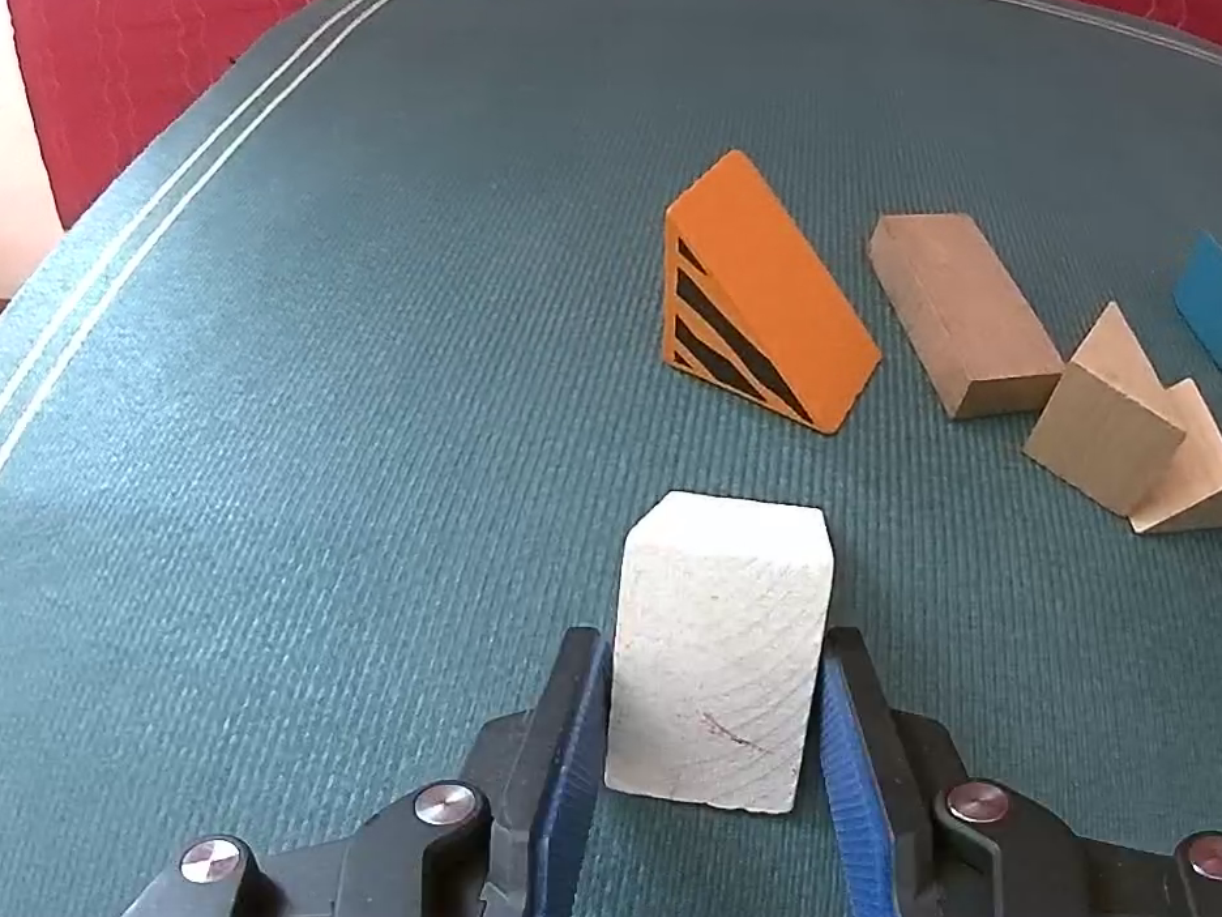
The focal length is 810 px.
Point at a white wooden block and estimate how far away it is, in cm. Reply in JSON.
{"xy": [726, 587], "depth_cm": 11.1}
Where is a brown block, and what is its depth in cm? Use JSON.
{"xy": [973, 328], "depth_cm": 17.3}
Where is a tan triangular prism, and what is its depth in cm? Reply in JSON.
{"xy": [1205, 493], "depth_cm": 14.8}
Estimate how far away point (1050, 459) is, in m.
0.164
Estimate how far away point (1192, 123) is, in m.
0.311
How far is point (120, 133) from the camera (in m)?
0.520
